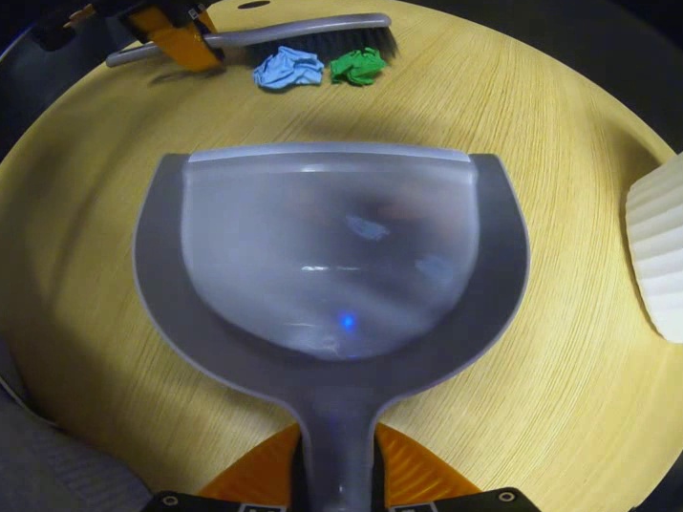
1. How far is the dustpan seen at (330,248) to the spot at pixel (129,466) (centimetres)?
24.6 cm
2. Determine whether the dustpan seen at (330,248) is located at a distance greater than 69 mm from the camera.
yep
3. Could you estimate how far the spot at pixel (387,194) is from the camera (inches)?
6.6 in
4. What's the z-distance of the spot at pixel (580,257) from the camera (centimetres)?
19.2 cm
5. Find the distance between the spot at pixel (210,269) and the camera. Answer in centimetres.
15.6 cm
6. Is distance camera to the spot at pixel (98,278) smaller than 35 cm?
yep
